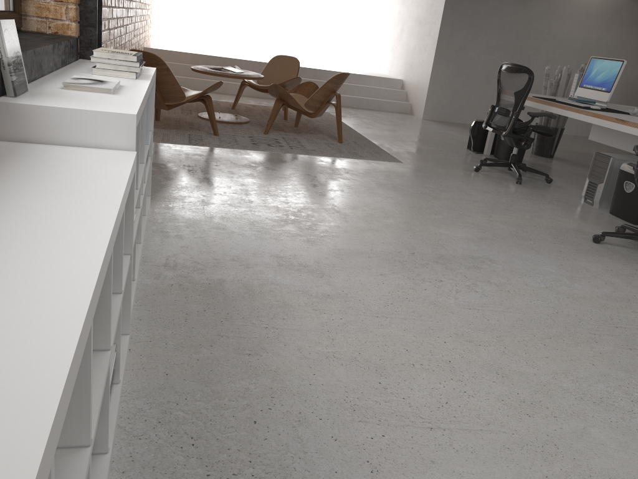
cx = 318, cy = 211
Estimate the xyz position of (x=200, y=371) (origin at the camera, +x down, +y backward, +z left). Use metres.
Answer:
(0.53, -1.84, 0.40)

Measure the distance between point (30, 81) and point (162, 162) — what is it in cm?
227

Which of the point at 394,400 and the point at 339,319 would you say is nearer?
the point at 394,400

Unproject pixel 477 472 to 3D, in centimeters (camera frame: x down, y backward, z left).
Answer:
(74, -157, -45)

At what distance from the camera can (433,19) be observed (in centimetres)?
883

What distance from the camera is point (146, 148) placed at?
9.14 ft

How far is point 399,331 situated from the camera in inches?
89.6

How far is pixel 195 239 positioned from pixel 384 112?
674 cm

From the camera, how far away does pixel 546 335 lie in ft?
7.95

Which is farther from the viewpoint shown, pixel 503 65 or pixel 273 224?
pixel 503 65

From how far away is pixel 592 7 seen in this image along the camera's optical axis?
908 cm

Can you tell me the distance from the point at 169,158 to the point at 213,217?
4.46ft

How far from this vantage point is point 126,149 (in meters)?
1.74

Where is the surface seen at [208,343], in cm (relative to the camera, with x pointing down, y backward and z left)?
(48, -200, 40)

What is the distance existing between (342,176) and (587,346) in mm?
2592

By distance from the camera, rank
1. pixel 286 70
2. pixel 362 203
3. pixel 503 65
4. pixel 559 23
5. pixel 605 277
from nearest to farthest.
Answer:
pixel 605 277 → pixel 362 203 → pixel 503 65 → pixel 286 70 → pixel 559 23

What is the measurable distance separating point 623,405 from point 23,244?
6.62 ft

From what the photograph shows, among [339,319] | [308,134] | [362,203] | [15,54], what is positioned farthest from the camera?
[308,134]

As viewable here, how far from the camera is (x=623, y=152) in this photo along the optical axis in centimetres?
851

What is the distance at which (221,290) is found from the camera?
7.89ft

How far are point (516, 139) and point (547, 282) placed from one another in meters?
2.76

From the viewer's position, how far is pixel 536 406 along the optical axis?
6.27 feet

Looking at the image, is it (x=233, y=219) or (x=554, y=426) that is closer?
(x=554, y=426)
